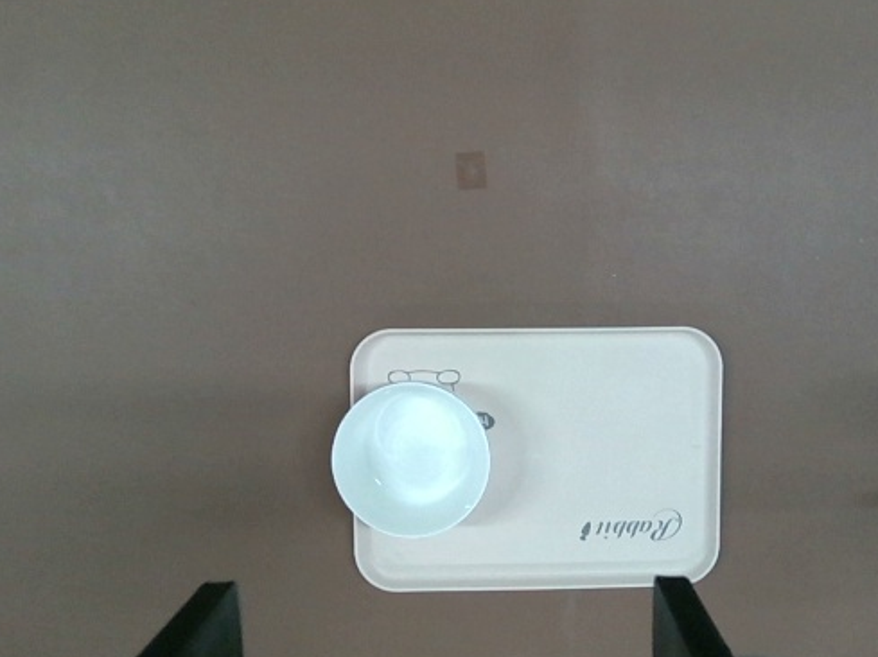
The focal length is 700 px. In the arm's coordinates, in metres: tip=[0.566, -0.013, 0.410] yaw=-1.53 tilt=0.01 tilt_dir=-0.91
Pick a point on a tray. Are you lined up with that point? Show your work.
Tray: pixel (602, 499)
Spot straight below the gripper: (477, 363)
Gap right in the image ≈ 0.102 m
Gap up in the image ≈ -0.118 m
Image right, in the arm's axes = (cos(yaw), sin(yaw)) = (cos(-1.53), sin(-1.53)) = (0.041, -0.999)
Image up, in the arm's axes = (-sin(yaw), cos(yaw)) = (0.999, 0.041)
Move = gap right * image right + gap up * image up = 0.102 * (0.041, -0.999) + (-0.118) * (0.999, 0.041) = (-0.114, -0.107) m
New position = tip + move = (0.566, -0.013) + (-0.114, -0.107) = (0.452, -0.120) m
Distance to move = sqrt((-0.114)^2 + (-0.107)^2) = 0.156 m
Lined up (within 0.02 m)? 0.156 >= 0.02, so no
